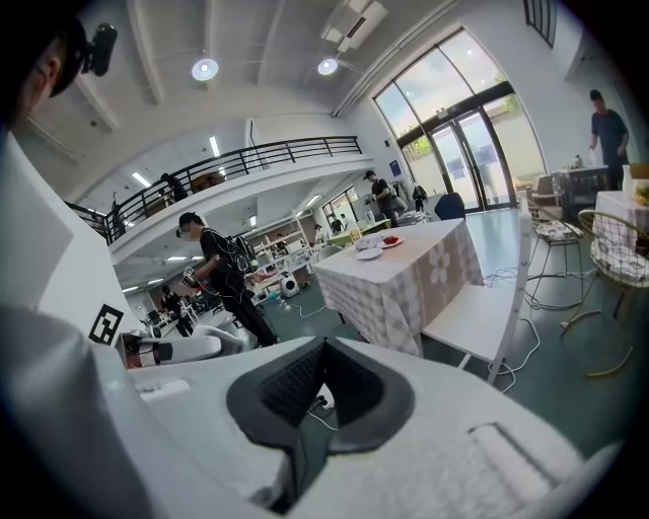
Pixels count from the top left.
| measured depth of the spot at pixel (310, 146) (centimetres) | 392.5 |
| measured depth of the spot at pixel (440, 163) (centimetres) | 313.0 |
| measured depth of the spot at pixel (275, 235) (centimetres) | 392.5 |
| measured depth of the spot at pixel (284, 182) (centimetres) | 343.0 |
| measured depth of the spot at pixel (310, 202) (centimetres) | 541.0 |
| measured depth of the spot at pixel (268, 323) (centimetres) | 217.1 |
